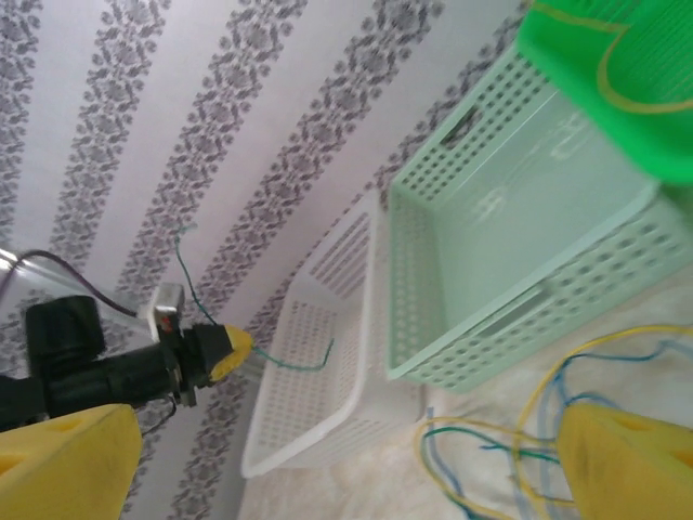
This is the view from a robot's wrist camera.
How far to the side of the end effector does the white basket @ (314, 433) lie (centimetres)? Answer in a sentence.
The left-right offset of the white basket @ (314, 433) with respect to the end effector is 3.0 cm to the left.
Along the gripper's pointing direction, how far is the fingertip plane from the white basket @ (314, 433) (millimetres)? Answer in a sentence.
Along the gripper's pointing direction, the white basket @ (314, 433) lies ahead of the fingertips by 223 mm.
